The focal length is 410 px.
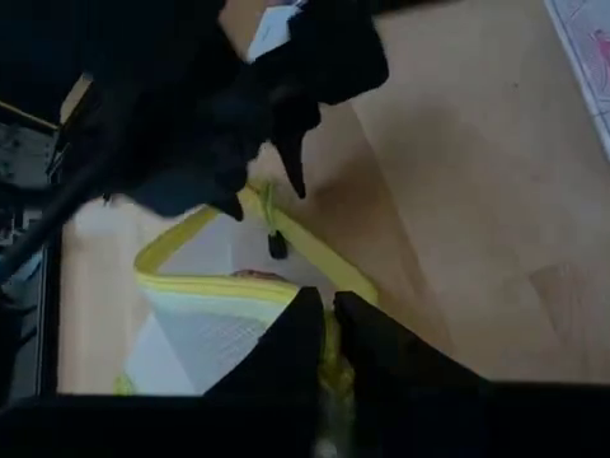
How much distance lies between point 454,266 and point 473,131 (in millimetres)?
73

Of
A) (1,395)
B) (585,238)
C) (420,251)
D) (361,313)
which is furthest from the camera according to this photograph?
(1,395)

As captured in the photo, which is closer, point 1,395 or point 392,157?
point 392,157

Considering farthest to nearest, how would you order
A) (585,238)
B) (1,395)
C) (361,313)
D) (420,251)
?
1. (1,395)
2. (420,251)
3. (585,238)
4. (361,313)

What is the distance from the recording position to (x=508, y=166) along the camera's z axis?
20.8 cm

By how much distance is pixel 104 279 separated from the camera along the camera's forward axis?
1.515ft

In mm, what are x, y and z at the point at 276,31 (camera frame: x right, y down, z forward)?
(-22, -150, 312)

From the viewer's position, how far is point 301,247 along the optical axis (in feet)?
0.908

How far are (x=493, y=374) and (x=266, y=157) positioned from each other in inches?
8.56

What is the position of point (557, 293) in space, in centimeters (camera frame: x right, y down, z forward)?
(10.9, 2.8, 18.3)

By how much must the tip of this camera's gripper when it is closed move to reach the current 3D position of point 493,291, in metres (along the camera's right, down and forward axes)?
(0.086, 0.010, 0.089)

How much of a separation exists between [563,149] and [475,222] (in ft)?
0.162

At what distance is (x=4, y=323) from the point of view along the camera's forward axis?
3.077 meters

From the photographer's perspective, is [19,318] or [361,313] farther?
[19,318]

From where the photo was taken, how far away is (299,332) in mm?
76

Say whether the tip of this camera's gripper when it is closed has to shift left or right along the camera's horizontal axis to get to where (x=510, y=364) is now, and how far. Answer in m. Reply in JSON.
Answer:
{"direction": "right", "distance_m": 0.088}

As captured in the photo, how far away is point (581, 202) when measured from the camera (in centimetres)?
18.6

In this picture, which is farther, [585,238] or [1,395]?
[1,395]

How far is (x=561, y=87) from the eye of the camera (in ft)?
0.663

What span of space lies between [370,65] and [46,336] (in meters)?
0.528

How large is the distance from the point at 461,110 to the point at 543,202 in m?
0.069

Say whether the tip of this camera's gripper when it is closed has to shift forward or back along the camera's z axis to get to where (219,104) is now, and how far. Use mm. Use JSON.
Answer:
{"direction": "forward", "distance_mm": 45}

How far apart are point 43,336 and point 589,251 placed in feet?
1.885

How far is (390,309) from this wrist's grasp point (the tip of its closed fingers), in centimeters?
13.1

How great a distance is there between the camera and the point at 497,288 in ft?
0.651

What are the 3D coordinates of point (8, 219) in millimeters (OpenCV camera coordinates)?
(-2470, -80, 3246)

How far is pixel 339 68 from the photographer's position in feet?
0.616
